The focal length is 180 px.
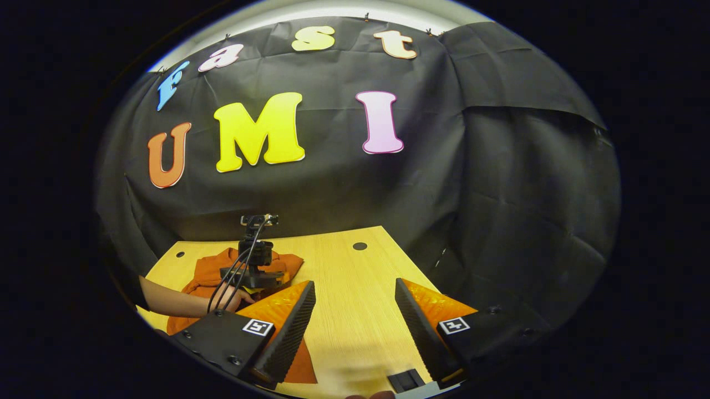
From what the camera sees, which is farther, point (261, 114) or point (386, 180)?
point (386, 180)

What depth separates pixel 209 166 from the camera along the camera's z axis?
500 mm

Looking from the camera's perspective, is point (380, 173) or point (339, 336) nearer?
point (339, 336)

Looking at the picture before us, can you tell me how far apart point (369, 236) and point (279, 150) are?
51.3 centimetres

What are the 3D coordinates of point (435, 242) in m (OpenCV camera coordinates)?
(0.411, 0.224, 0.836)

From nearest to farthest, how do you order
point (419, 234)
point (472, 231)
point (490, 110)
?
point (490, 110) < point (472, 231) < point (419, 234)

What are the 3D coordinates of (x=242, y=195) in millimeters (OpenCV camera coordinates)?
(-431, -39, 577)

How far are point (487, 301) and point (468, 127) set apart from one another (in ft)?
2.991

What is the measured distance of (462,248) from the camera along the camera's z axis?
71.5 cm

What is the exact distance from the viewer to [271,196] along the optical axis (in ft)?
2.017

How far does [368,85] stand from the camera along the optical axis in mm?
566

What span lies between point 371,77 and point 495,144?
59.2 cm

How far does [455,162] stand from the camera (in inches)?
27.36

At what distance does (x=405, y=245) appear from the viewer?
32.39 inches

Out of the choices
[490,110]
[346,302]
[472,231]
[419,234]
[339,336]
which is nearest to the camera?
[339,336]

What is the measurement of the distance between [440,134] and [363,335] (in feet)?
2.784

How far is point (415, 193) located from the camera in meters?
0.753

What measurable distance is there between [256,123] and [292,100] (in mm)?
163

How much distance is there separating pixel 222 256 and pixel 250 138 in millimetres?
519

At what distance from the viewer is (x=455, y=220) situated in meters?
0.768

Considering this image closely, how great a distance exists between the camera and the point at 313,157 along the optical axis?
2.001 ft

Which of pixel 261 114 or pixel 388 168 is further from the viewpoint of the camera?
pixel 388 168

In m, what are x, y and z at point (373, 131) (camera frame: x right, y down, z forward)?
(0.068, -0.317, 0.627)
